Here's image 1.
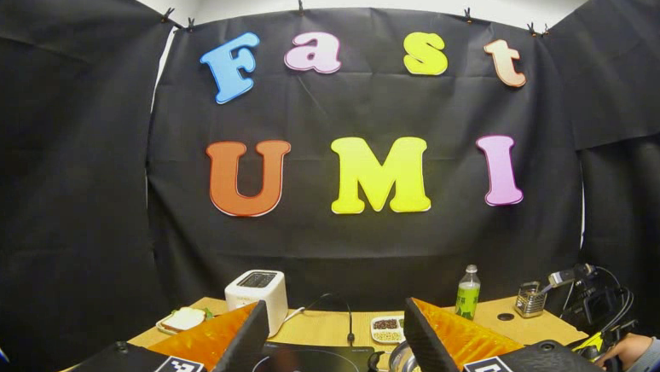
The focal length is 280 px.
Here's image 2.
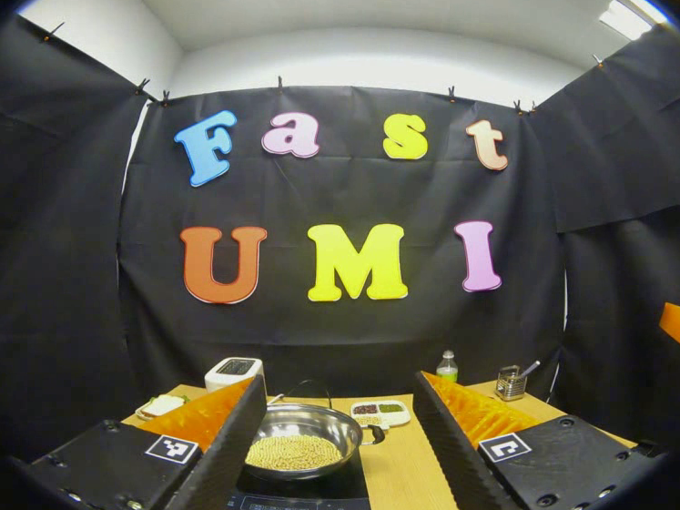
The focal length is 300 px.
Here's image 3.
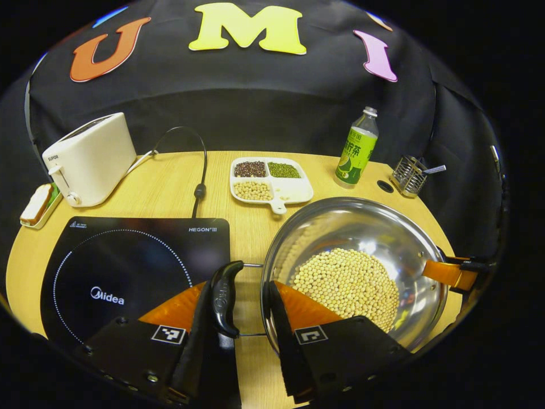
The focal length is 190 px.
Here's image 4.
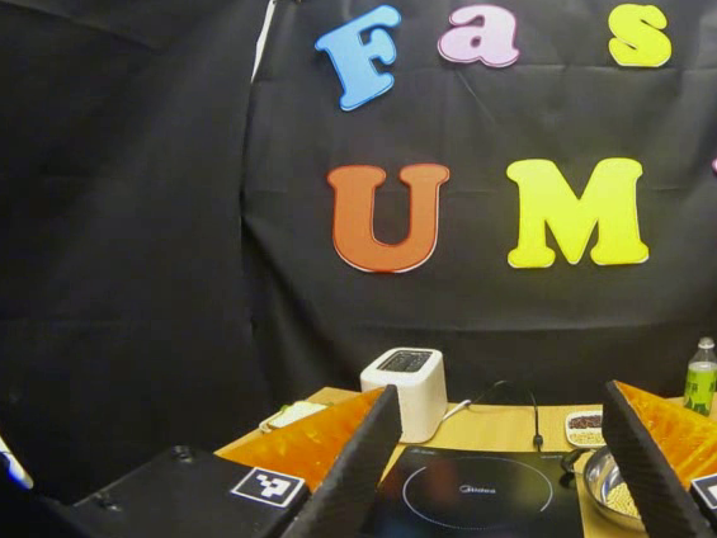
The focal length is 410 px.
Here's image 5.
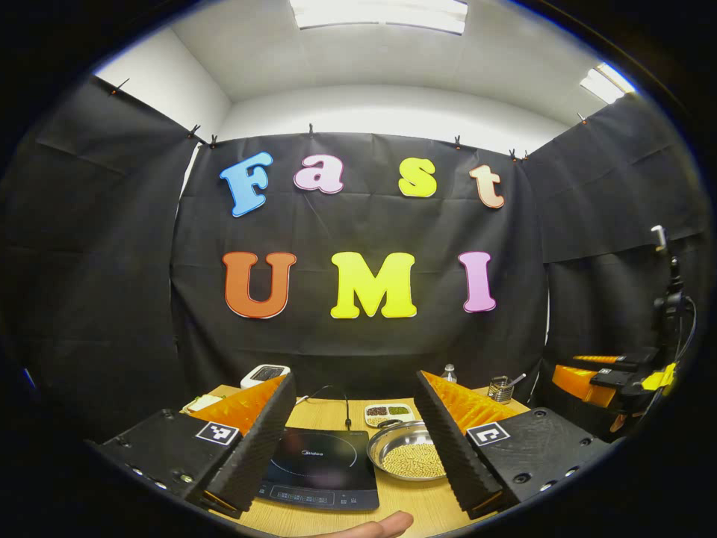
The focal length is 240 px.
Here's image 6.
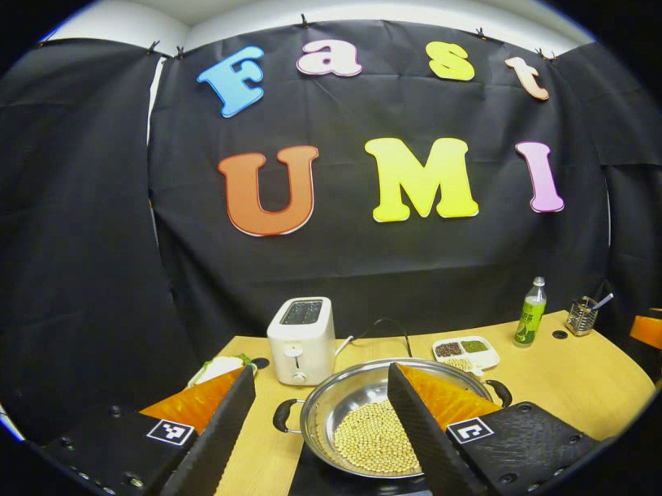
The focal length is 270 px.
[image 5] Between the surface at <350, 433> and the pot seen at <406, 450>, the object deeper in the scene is the surface at <350, 433>.
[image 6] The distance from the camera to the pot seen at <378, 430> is 0.278 metres.
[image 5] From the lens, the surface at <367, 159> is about 1.009 metres away.
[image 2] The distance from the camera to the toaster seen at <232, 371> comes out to 0.660 metres.
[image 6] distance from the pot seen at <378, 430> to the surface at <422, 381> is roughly 0.271 metres
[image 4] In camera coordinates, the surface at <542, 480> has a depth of 0.436 metres.
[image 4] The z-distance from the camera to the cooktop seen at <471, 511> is 0.397 metres.
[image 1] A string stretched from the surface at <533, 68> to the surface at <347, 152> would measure 0.926 metres.
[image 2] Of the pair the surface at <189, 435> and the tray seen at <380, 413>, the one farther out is the tray seen at <380, 413>.
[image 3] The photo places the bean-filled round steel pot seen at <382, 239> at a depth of 0.226 metres.
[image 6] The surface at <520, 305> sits 0.688 metres from the camera.
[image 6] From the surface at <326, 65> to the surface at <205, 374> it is 1.063 metres.
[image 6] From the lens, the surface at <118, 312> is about 0.527 metres away.
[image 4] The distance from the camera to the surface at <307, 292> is 1.044 metres.
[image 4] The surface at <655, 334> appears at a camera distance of 0.724 metres.
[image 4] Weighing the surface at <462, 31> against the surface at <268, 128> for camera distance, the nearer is the surface at <462, 31>.
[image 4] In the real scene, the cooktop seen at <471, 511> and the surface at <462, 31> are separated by 1.181 metres, point to point.
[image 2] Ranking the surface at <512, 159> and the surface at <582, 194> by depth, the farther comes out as the surface at <512, 159>.
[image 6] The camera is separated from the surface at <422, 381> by 0.114 metres.
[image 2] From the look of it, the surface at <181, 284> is 0.892 metres from the camera.
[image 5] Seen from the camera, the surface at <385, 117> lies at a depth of 1.152 metres.
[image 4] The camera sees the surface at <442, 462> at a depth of 0.532 metres.
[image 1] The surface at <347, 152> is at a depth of 0.909 metres.
